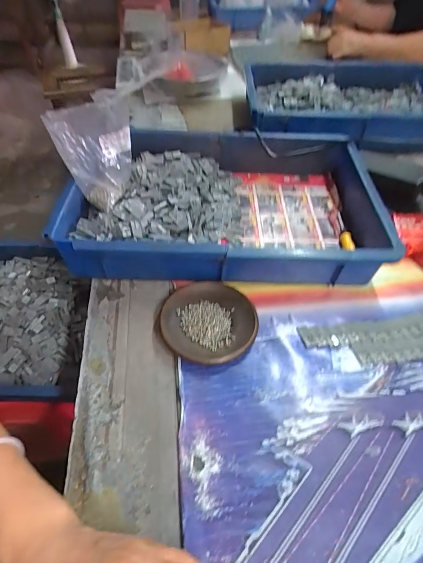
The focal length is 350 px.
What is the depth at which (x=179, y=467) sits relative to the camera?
0.32 m

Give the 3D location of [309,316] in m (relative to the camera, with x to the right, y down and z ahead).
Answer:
(0.124, 0.044, 0.437)

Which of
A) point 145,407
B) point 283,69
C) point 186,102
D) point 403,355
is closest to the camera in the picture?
point 145,407

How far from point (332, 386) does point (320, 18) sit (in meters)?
1.30

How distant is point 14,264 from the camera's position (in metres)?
0.65

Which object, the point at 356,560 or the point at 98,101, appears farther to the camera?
the point at 98,101

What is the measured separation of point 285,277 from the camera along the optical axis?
46.1 centimetres

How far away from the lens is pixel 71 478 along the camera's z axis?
12.40 inches

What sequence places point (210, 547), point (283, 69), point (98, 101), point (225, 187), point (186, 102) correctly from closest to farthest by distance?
point (210, 547) → point (98, 101) → point (225, 187) → point (283, 69) → point (186, 102)

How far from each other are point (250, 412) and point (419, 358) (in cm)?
21.1

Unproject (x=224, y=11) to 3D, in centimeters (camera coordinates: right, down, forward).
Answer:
(4.5, -96.4, 123.6)

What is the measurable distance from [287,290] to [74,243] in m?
0.27

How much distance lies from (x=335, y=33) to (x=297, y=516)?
1.23 m

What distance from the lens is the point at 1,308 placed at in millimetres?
567

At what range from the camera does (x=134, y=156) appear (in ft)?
2.02

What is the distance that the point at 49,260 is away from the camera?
66.2cm

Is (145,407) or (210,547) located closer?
(210,547)

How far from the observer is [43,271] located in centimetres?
63.0

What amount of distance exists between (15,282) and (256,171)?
1.552ft

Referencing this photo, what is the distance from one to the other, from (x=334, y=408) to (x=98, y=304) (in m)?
0.30

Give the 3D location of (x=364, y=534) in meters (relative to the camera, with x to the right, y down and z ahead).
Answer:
(0.130, 0.214, 0.295)

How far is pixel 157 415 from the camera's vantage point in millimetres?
352

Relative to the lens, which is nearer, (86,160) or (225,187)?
(86,160)
